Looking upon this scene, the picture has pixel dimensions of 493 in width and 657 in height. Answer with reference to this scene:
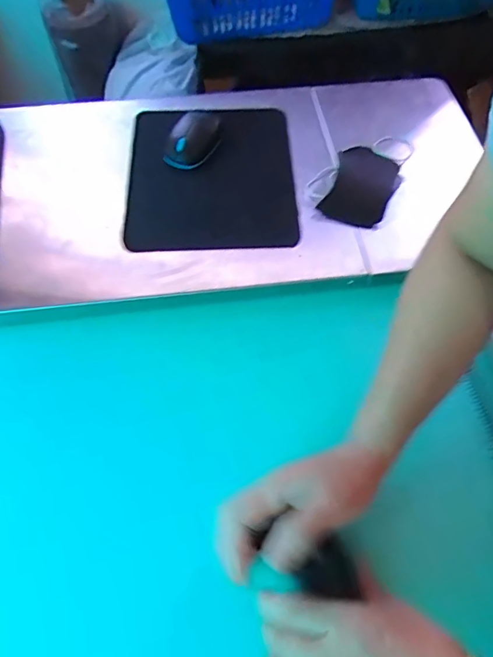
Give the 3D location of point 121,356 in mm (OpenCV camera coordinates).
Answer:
(-141, 32, 509)

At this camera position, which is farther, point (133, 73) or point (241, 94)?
point (133, 73)

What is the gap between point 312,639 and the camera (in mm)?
287

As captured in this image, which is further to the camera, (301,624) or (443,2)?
(443,2)

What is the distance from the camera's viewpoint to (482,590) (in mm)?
398

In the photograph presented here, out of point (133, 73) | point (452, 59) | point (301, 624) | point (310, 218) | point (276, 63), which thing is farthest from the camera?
point (133, 73)

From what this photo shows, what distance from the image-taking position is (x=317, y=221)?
55.9cm

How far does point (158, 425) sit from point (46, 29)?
1.307 m

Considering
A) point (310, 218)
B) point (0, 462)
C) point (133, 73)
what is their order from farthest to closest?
point (133, 73), point (310, 218), point (0, 462)

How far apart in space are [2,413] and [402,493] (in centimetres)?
43.7

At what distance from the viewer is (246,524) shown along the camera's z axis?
334 millimetres

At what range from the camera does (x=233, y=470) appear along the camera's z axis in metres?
0.519

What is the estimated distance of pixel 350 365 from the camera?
0.538 metres

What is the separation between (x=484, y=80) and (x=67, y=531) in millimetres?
1265

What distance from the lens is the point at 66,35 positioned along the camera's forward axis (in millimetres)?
1301

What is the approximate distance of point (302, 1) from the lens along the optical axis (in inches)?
36.88

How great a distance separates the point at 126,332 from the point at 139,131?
0.284 metres

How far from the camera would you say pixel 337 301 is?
1.710ft

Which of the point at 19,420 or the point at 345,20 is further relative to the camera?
the point at 345,20

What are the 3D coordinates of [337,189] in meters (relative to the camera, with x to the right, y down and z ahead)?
(0.113, -0.172, 0.560)

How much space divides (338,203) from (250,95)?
234 mm

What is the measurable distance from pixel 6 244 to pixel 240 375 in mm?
303

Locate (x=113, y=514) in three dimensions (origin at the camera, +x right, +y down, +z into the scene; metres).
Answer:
(-0.140, 0.196, 0.475)
